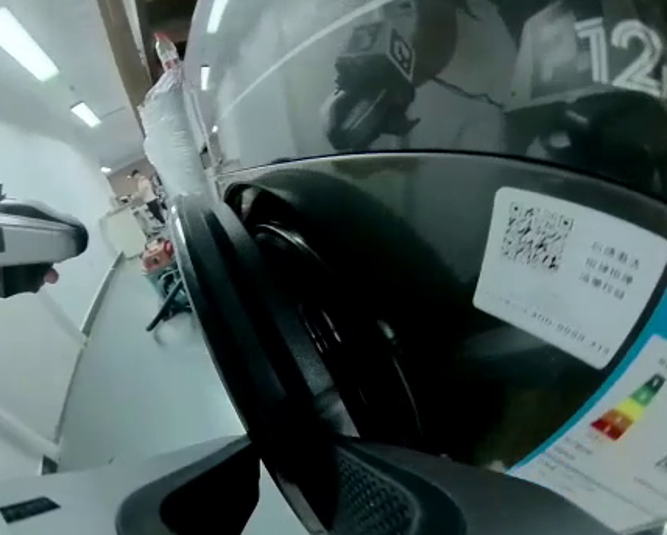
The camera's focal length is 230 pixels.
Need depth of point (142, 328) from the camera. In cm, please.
127 cm or so.

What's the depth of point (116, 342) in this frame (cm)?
The depth is 118 cm.

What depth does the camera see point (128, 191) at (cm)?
403 cm, roughly.

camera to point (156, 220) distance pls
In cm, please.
427 cm.

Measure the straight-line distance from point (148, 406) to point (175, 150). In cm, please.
I'd say 109 cm.

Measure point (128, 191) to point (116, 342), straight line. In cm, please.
Estimated: 464 cm.

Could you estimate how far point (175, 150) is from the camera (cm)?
Estimated at 65 cm.

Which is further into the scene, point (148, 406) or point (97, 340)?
Point (97, 340) is farther.

